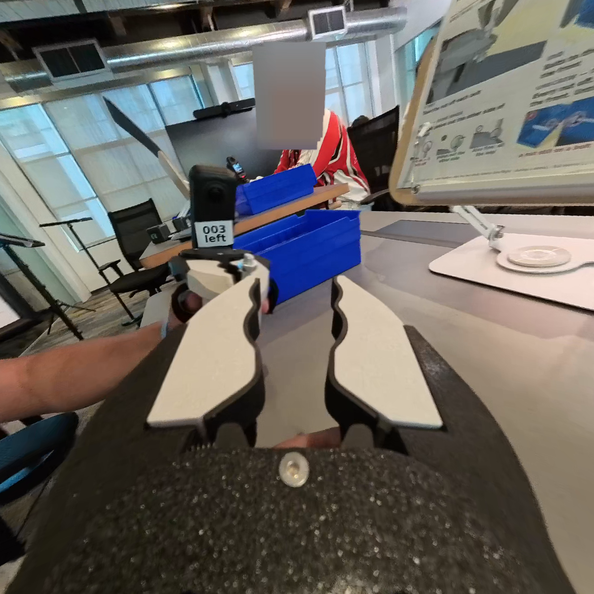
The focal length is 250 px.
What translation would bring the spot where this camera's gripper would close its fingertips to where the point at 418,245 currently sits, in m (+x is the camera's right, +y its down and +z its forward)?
(0.244, -0.094, 0.358)

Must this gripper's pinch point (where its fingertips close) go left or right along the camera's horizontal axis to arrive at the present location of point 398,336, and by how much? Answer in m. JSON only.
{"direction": "right", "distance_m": 0.036}

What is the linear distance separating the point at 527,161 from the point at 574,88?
57mm

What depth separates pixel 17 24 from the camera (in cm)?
246.7

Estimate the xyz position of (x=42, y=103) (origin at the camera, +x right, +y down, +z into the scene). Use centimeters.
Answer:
(-364.5, -277.6, 357.4)

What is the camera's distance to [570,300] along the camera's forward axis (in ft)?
0.85

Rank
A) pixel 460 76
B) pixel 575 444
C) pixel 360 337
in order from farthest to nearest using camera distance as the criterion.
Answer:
pixel 460 76 > pixel 575 444 > pixel 360 337

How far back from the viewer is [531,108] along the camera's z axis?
239 millimetres

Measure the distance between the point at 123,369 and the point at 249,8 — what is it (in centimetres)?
558.9

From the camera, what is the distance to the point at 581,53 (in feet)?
0.69

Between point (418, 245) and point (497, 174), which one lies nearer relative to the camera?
point (497, 174)

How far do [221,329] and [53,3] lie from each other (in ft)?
12.57

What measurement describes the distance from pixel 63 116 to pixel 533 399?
576.6cm

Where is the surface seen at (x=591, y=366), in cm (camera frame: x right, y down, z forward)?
(23.6, 5.6, 20.0)

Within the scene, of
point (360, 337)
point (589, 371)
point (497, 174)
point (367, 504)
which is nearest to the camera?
point (367, 504)

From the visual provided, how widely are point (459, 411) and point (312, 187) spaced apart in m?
1.00

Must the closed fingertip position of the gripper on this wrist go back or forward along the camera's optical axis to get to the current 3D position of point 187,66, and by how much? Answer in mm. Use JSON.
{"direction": "forward", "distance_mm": 3820}

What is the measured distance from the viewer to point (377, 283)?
1.361 ft

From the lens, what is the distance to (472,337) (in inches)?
10.22

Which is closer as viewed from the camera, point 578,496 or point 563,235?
point 578,496

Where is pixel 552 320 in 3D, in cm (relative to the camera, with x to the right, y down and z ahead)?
(25.5, 2.3, 25.0)

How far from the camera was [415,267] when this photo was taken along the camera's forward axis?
42.4 centimetres

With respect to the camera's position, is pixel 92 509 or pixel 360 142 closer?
pixel 92 509

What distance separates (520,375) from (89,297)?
5543mm

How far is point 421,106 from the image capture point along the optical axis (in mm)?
346

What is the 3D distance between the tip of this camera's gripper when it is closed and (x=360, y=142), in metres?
1.85

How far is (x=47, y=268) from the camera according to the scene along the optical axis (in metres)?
3.80
